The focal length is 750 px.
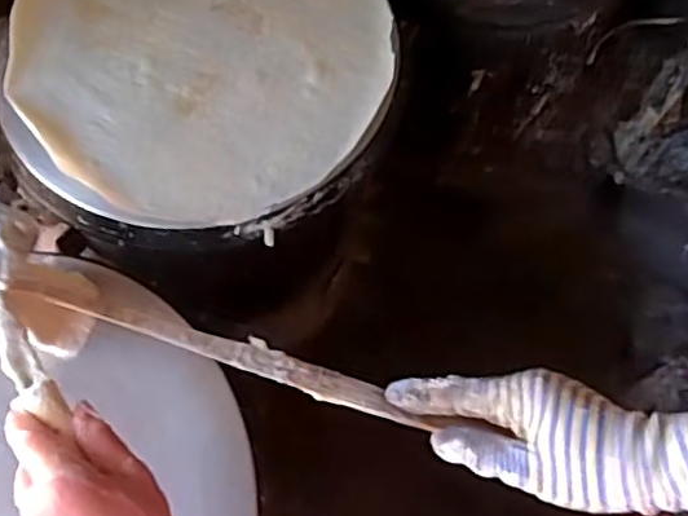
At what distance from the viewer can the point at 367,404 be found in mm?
491

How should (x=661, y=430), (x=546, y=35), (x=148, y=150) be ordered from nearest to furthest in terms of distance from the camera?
1. (x=661, y=430)
2. (x=148, y=150)
3. (x=546, y=35)

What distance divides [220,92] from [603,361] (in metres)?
1.139

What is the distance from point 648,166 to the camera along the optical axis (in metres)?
1.190

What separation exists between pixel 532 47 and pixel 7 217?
63.4cm

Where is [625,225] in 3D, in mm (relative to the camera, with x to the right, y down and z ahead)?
(502, -67, 1459)

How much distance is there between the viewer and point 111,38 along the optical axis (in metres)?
0.660

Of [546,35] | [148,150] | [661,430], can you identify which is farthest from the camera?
[546,35]

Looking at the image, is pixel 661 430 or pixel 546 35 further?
pixel 546 35

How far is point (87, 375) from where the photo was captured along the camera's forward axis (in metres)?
0.555

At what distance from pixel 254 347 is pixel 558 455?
0.190 metres

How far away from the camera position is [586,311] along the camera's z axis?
1551mm

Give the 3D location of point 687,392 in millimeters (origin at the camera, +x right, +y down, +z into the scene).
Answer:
(482, 184, 1191)

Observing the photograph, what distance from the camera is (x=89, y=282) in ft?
1.876

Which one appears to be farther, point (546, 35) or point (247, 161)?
point (546, 35)

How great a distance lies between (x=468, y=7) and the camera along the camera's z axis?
785mm

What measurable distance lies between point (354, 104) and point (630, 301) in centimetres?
102.9

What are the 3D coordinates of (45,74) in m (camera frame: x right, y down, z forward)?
(-0.270, -0.166, 0.633)

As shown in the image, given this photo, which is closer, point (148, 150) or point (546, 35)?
point (148, 150)

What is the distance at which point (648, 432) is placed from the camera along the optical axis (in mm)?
451

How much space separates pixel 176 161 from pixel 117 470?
29.2cm

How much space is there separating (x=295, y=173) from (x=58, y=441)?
0.982ft

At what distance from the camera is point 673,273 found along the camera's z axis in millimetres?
1453
